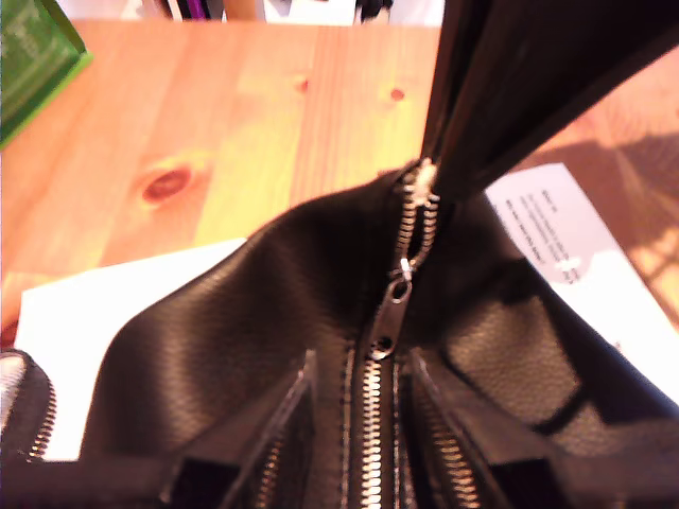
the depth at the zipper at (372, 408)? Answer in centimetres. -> 13.0 cm
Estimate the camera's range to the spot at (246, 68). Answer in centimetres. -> 33.4 cm
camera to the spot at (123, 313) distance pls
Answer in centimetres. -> 24.3 cm
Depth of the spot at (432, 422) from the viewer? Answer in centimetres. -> 10.3 cm
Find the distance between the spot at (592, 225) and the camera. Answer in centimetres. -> 26.0 cm
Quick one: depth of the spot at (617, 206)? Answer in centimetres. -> 26.5 cm
